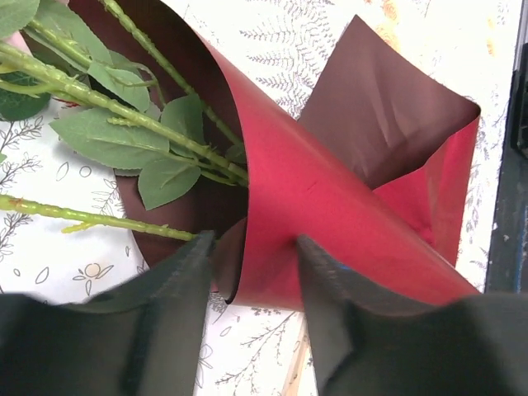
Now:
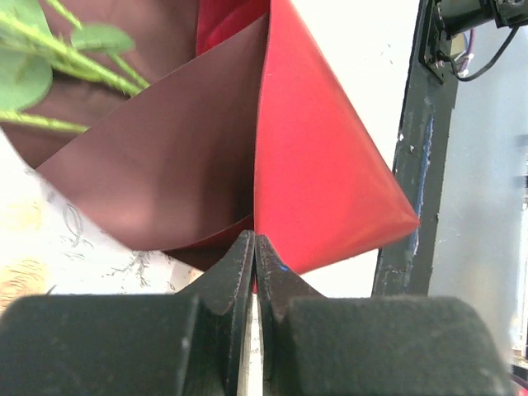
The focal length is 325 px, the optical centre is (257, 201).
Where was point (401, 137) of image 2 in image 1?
[495, 226]
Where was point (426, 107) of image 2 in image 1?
[519, 194]
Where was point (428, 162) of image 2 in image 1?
[524, 252]
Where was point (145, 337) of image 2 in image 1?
on the gripper
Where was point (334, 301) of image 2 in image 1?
on the gripper
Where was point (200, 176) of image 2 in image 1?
hidden
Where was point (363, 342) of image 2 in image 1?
on the gripper
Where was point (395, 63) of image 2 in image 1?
[489, 150]
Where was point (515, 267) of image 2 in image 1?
out of view
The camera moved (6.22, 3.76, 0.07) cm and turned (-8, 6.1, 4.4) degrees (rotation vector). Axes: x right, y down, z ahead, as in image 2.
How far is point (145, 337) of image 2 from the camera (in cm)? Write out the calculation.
Match in image 1: it moves with the camera, so can't triangulate
Depth by eye ≈ 3.1 cm
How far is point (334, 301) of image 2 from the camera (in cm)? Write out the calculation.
Match in image 1: it moves with the camera, so can't triangulate
Depth by eye ≈ 3.4 cm
